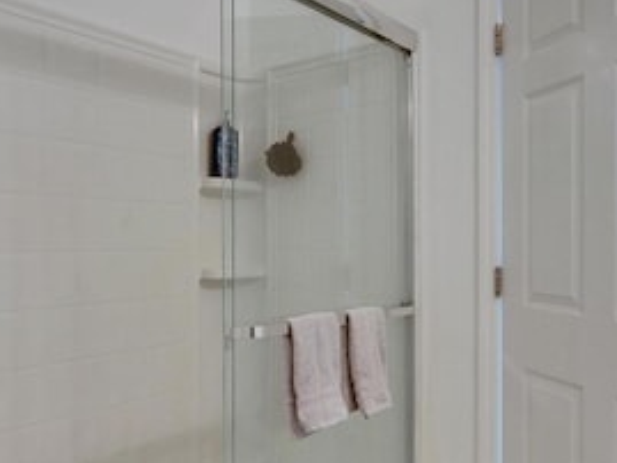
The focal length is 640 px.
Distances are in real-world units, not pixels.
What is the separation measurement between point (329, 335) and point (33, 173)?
1034 millimetres

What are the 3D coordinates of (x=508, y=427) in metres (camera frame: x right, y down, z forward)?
(0.60, 0.58, 1.85)

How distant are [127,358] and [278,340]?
821 mm

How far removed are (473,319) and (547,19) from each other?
917 millimetres

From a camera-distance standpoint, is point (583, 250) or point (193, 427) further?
point (193, 427)

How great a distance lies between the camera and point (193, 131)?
2.42 metres

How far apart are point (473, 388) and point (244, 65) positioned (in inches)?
47.2

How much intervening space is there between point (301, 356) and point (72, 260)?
2.93 feet

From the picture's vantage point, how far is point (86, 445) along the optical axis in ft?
6.99

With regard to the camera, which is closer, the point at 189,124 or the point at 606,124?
the point at 606,124

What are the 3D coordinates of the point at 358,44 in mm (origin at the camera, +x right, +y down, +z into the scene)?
(159, -563, 1902)

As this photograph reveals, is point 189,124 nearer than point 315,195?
No

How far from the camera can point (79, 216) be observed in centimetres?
213

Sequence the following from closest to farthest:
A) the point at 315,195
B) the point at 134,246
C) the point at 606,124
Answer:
1. the point at 606,124
2. the point at 315,195
3. the point at 134,246

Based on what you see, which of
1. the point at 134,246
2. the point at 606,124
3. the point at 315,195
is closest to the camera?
the point at 606,124

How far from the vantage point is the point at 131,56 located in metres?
2.27

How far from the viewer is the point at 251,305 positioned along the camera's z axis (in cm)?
157

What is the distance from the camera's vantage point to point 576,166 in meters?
1.58

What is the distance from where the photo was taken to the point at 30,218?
78.8 inches

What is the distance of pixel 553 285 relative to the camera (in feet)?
5.45

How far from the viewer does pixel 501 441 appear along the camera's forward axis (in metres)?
1.90

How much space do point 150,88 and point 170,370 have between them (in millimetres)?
1016

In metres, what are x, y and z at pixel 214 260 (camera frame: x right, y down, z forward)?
(-0.34, 0.11, 2.44)
